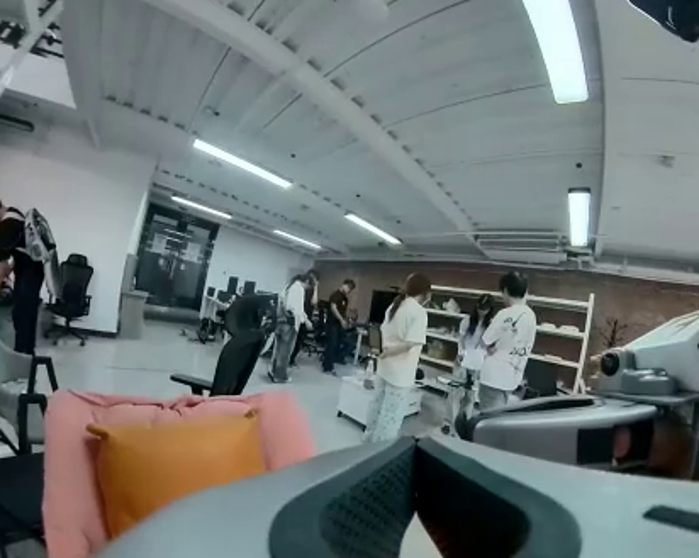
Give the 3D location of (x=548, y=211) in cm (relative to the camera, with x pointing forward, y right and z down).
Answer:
(260.4, 245.7, -96.3)

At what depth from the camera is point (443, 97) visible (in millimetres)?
1724

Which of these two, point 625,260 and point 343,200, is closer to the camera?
point 625,260

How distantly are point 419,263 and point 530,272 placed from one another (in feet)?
7.273

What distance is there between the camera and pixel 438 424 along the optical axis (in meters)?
2.581

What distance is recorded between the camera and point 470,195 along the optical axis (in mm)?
3031

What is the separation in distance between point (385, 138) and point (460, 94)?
861mm

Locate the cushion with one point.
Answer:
(172, 463)

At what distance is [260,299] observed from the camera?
1002 millimetres

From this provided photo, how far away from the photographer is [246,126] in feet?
9.092

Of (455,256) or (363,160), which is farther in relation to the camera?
(455,256)

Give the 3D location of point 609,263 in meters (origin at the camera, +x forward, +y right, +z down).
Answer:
(2.491, 3.652, -0.363)

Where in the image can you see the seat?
[65,438]

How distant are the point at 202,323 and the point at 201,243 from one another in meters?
1.718

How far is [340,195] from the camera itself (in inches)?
163.58

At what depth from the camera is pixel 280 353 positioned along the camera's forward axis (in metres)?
3.344

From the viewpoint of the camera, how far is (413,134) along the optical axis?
2283mm

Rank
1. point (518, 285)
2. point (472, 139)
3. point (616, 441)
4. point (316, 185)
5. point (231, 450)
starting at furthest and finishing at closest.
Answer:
point (316, 185)
point (472, 139)
point (518, 285)
point (231, 450)
point (616, 441)

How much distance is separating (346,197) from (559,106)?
10.637 ft
